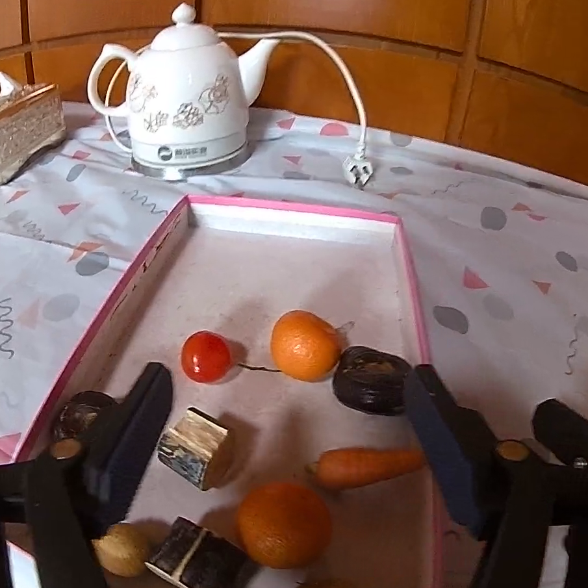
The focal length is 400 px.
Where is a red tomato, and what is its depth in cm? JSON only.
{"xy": [205, 357], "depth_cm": 20.6}
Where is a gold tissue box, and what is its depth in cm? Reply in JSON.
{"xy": [6, 133], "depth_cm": 41.4}
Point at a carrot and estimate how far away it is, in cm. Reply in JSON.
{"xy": [366, 466], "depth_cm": 16.1}
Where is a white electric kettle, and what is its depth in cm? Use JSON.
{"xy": [188, 101], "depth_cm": 38.9}
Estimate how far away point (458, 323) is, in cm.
26.8
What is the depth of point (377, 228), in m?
0.33
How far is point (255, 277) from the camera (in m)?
0.30
